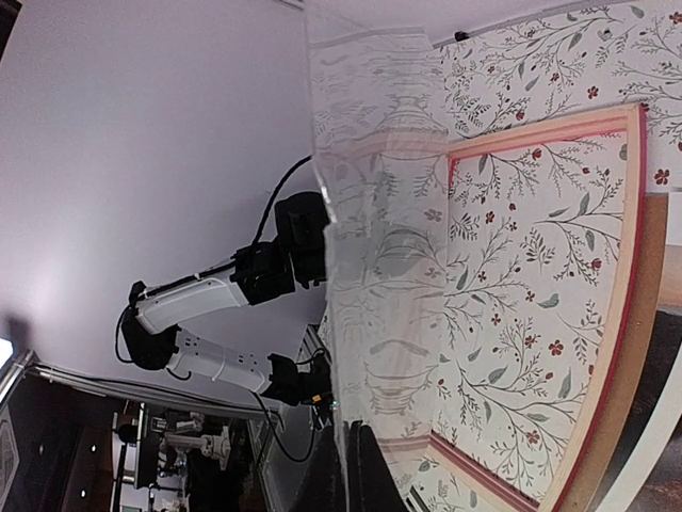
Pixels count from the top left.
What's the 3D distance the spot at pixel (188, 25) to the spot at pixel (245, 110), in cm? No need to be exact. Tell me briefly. Straight line: 24 cm.
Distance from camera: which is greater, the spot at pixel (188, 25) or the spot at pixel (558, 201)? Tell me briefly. The spot at pixel (188, 25) is more distant.
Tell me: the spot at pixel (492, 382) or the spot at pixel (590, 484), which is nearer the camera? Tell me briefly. The spot at pixel (590, 484).
